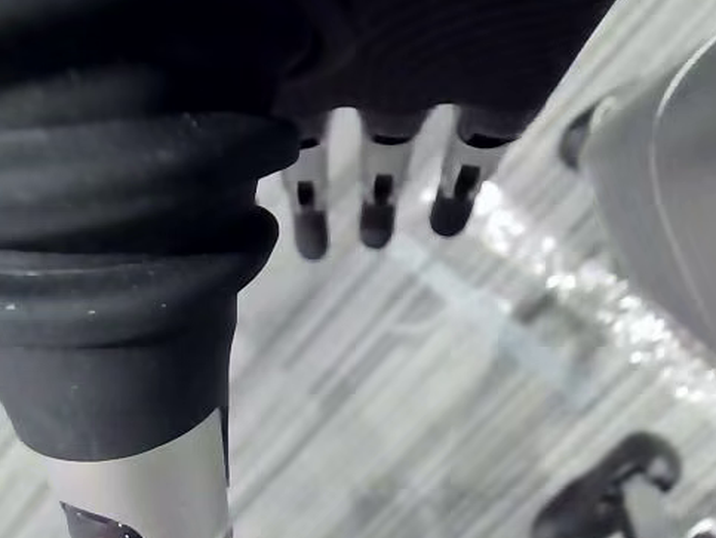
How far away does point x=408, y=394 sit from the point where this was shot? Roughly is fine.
21 in
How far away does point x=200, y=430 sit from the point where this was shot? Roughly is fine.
3 in
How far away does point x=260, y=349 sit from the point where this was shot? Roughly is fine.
23 in
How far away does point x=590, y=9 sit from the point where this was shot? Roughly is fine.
3 in
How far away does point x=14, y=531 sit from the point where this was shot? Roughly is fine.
26 in
